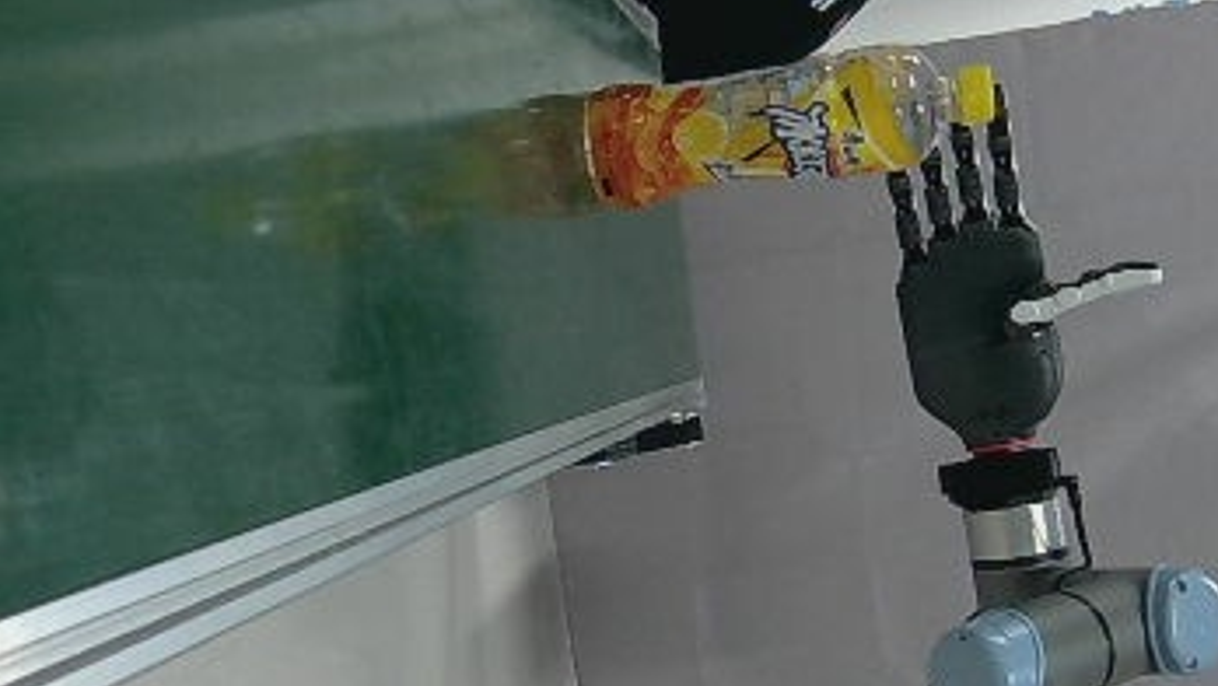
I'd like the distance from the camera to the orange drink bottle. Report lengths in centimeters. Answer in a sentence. It's about 87.7 cm away.
